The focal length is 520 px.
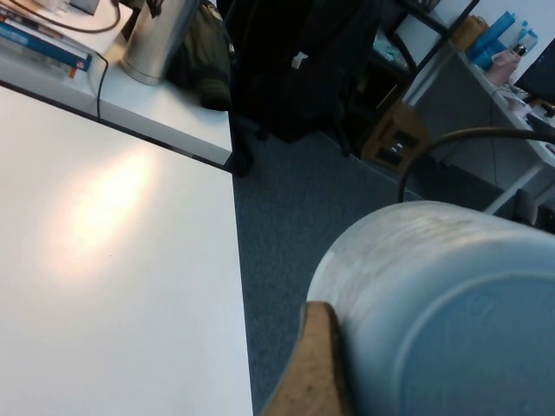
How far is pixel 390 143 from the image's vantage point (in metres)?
3.086

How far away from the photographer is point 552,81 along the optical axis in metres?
2.461

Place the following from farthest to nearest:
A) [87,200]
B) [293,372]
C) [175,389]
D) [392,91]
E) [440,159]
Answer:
1. [440,159]
2. [392,91]
3. [87,200]
4. [175,389]
5. [293,372]

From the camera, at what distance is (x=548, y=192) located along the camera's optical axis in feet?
8.058

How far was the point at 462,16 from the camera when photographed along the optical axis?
284.1 centimetres

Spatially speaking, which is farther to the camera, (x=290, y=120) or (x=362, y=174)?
(x=362, y=174)

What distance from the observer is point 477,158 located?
339.2 cm

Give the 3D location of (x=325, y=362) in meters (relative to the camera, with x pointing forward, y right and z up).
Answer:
(0.086, 0.008, -0.024)

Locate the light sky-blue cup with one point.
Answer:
(441,294)

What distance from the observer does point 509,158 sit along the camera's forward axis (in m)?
3.020

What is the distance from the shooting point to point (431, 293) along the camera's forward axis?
0.093 metres

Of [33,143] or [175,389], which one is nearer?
[175,389]

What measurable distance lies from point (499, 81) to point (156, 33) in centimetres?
238.6

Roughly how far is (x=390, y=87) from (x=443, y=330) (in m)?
3.028

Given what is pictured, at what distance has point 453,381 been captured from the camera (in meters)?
0.092

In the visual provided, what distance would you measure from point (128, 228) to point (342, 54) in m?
1.425

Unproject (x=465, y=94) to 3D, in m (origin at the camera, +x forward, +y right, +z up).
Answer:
(3.027, 1.096, 0.696)

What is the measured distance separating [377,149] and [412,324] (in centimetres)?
309.9
